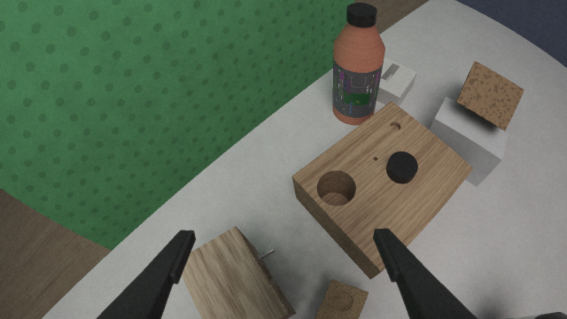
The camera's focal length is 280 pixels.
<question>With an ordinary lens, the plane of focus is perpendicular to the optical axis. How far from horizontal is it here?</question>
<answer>32 degrees</answer>
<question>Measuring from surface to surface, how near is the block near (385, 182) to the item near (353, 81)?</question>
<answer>2.1 centimetres</answer>
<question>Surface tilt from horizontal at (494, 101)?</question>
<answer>50 degrees</answer>
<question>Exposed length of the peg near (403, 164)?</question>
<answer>1.1 centimetres</answer>
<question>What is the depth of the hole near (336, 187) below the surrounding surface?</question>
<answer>4.9 centimetres</answer>
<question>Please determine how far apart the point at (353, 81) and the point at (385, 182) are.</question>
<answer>11.4 centimetres</answer>
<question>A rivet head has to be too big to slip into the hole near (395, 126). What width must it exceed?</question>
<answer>1.2 centimetres</answer>
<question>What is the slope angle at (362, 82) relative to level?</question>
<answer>90 degrees</answer>
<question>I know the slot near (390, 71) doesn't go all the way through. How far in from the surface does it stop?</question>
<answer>2.1 centimetres</answer>
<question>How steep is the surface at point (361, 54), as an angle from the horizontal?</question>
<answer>63 degrees</answer>
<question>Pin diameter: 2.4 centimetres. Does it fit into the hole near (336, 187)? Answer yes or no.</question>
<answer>Yes</answer>
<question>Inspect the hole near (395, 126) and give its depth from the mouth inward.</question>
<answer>0.6 centimetres</answer>
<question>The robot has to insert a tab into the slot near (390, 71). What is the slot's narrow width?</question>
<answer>1.2 centimetres</answer>
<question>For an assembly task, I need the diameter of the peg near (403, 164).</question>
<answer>2.9 centimetres</answer>
